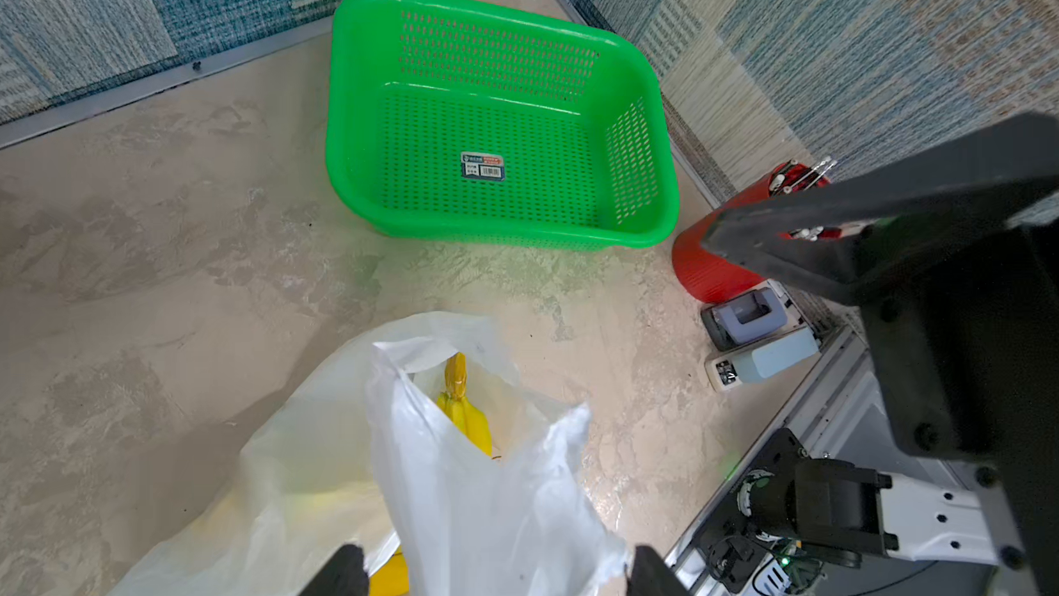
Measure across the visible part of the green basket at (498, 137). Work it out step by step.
Real span ~ 37.5 cm
Edge pixels: (329, 106), (665, 129)
Span in the image = sqrt((665 - 329)**2 + (129 - 106)**2) = 337 px
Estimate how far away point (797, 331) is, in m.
0.545
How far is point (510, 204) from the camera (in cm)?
53.8
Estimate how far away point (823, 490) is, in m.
0.399
